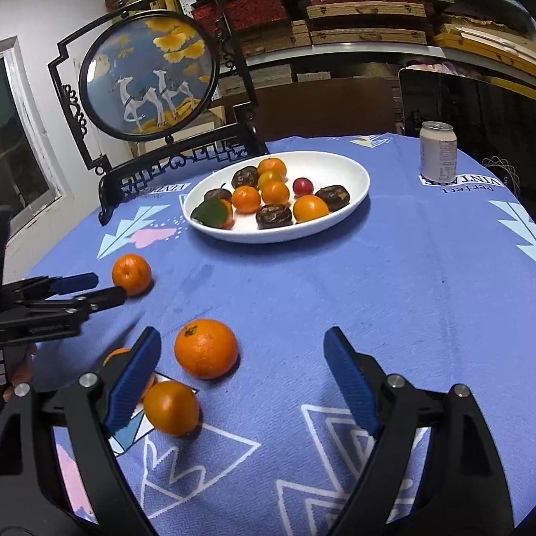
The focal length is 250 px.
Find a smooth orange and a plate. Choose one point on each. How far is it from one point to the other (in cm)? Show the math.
Smooth orange: at (205, 345), depth: about 15.8 cm
Plate: at (324, 168), depth: about 36.9 cm
Gap in the image plane: about 25.6 cm
Depth gap = 36.9 - 15.8 = 21.1 cm
Straight-line distance = sqrt(gap in the image plane^2 + depth gap^2) = sqrt(25.6^2 + 21.1^2) = 33.2 cm
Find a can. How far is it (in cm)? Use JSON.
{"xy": [437, 136], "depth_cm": 24.7}
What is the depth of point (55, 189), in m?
1.139
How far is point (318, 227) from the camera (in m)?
0.237
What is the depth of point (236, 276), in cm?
25.1
